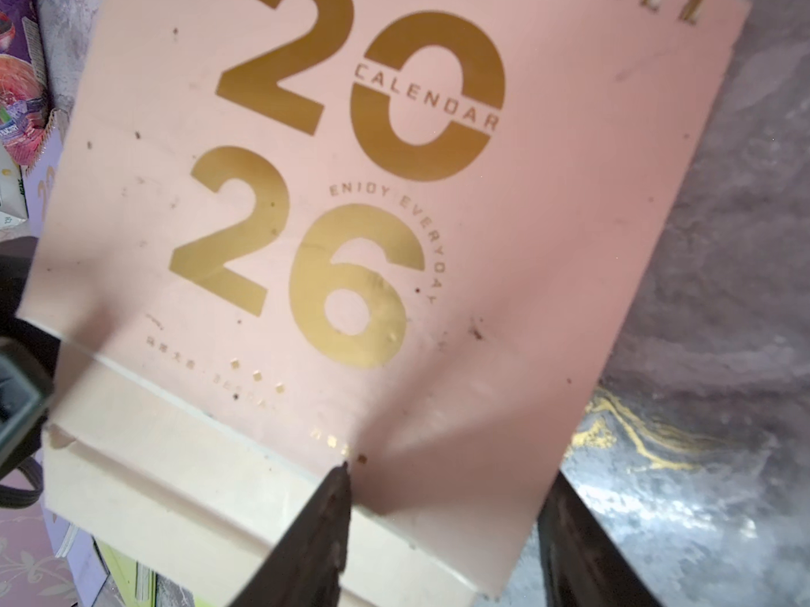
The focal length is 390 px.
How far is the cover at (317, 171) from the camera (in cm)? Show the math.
True span ≈ 14.5 cm
Edges: (84, 74), (630, 302)
Apparent span = √((630 - 84)² + (302 - 74)²) = 592 px
Distance = focal length × true span / apparent span = 390 × 14.5 / 592 = 9.6 cm
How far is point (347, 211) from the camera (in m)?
0.092
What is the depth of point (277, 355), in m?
0.098
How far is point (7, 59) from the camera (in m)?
0.359
